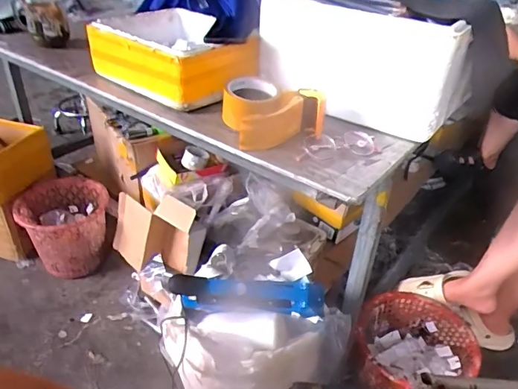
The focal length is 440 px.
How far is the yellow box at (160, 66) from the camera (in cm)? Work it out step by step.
Opposite edges: (91, 61), (256, 72)
Real span ≈ 32.3 cm
Span in the image = √((256 − 91)² + (72 − 61)²) = 165 px
Depth = focal length × real span / span in the image = 440 × 32.3 / 165 = 86.1 cm
